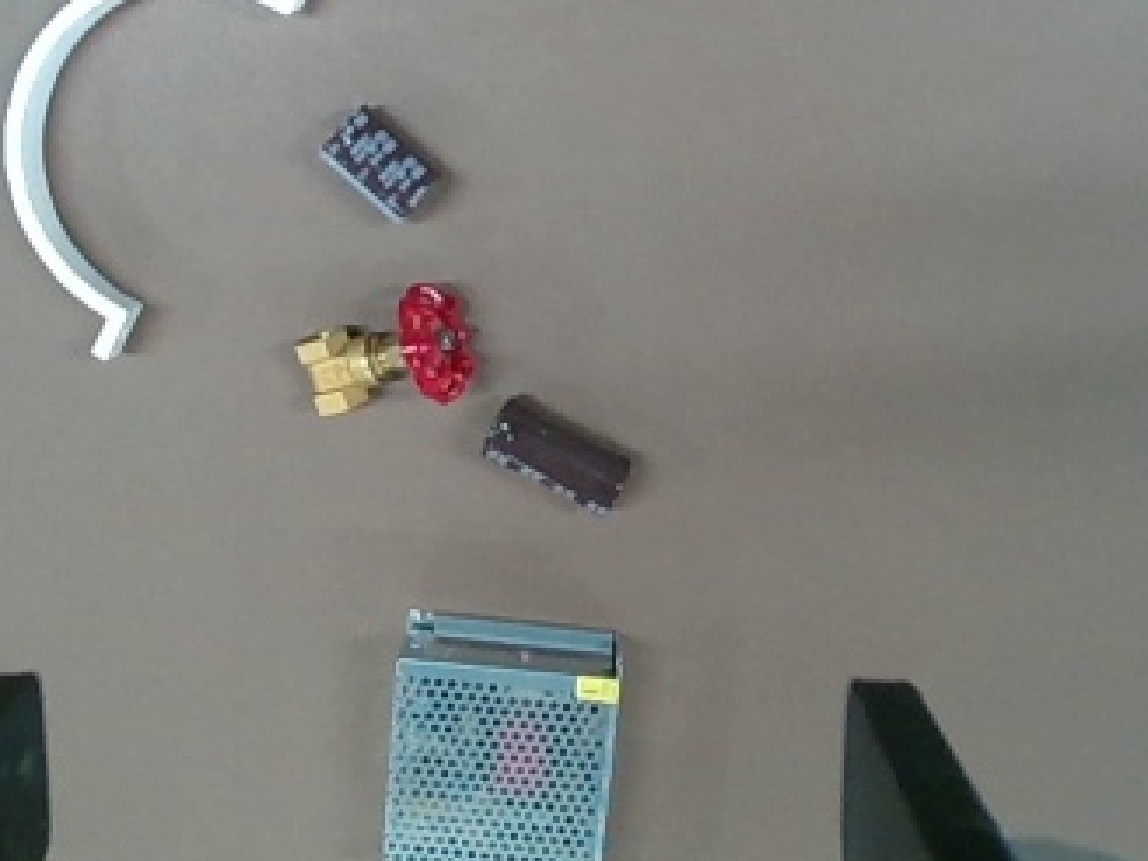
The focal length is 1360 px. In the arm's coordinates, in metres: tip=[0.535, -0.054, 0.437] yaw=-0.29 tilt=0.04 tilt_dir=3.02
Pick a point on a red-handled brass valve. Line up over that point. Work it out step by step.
Red-handled brass valve: pixel (428, 348)
Spot straight below the gripper: (545, 287)
Error right in the picture ~ -0.047 m
Error up in the picture ~ -0.019 m
Picture right, in the arm's axes = (cos(yaw), sin(yaw)) = (cos(-0.29), sin(-0.29)) = (0.958, -0.286)
Picture up, in the arm's axes = (-sin(yaw), cos(yaw)) = (0.286, 0.958)
Move = error right * picture right + error up * picture up = -0.047 * (0.958, -0.286) + (-0.019) * (0.286, 0.958) = (-0.050, -0.005) m
Target = tip + move = (0.535, -0.054) + (-0.050, -0.005) = (0.485, -0.059) m
Distance to move = sqrt((-0.050)**2 + (-0.005)**2) = 0.050 m
Lined up already (within 0.02 m)? 0.050 >= 0.02, so no
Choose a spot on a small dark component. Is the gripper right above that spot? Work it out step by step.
Small dark component: pixel (530, 439)
Spot straight below the gripper: (545, 287)
Error right in the picture ~ -0.007 m
Error up in the picture ~ -0.065 m
Picture right, in the arm's axes = (cos(yaw), sin(yaw)) = (cos(-0.29), sin(-0.29)) = (0.958, -0.286)
Picture up, in the arm's axes = (-sin(yaw), cos(yaw)) = (0.286, 0.958)
Move = error right * picture right + error up * picture up = -0.007 * (0.958, -0.286) + (-0.065) * (0.286, 0.958) = (-0.025, -0.060) m
Target = tip + move = (0.535, -0.054) + (-0.025, -0.060) = (0.510, -0.114) m
Distance to move = sqrt((-0.025)**2 + (-0.060)**2) = 0.065 m
Lined up (within 0.02 m)? 0.065 >= 0.02, so no
